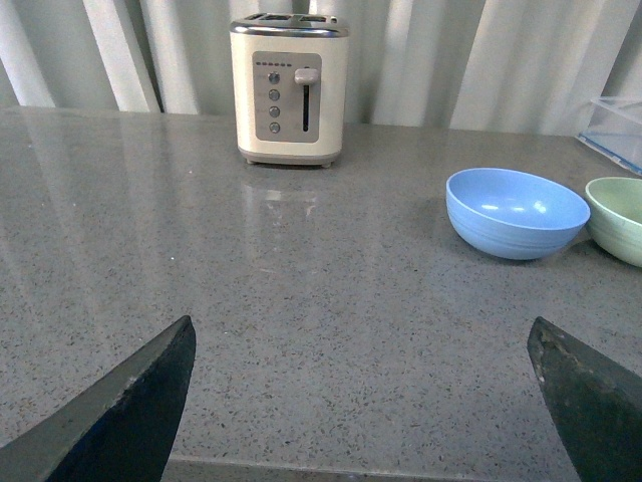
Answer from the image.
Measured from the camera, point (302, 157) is 0.55 m away.
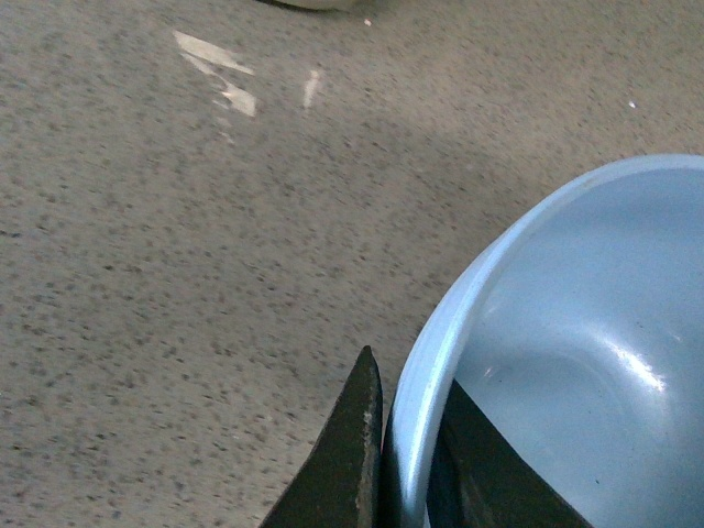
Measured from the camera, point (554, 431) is 0.13 m away.
